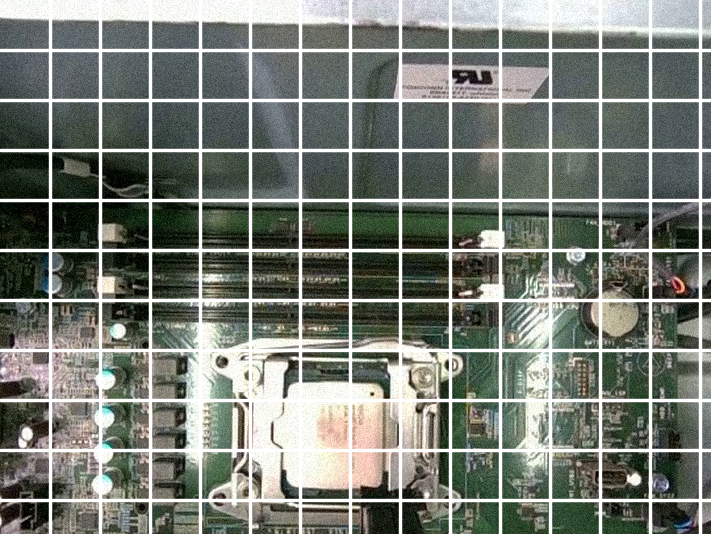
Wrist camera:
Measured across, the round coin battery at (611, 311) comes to 23mm.
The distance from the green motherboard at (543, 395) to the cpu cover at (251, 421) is 120mm.
